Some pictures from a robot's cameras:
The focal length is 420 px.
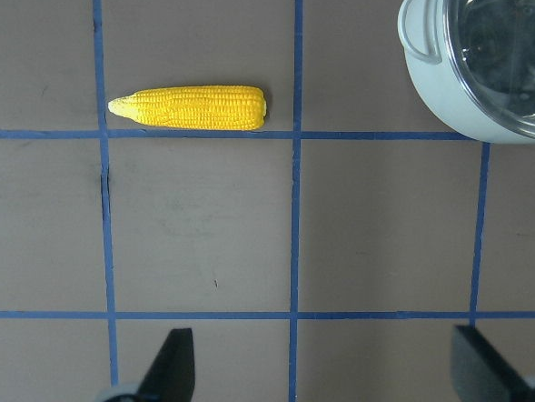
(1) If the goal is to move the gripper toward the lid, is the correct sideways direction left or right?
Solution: right
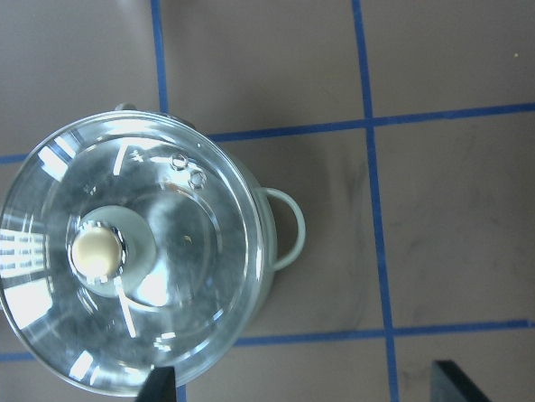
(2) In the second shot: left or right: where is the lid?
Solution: left
